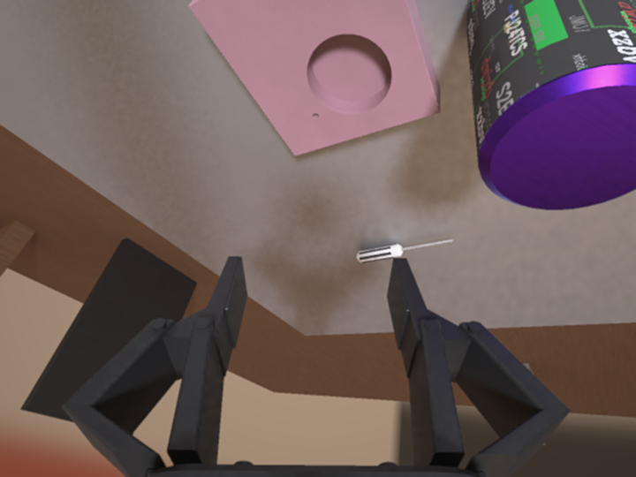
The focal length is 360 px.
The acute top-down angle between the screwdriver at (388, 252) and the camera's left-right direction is 34°.
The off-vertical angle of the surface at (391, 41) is 90°.
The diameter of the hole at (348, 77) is 5.3 centimetres.
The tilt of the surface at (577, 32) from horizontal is 90°.
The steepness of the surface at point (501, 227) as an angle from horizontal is 0°.
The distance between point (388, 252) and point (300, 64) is 23.4 centimetres.
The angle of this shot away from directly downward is 56°.
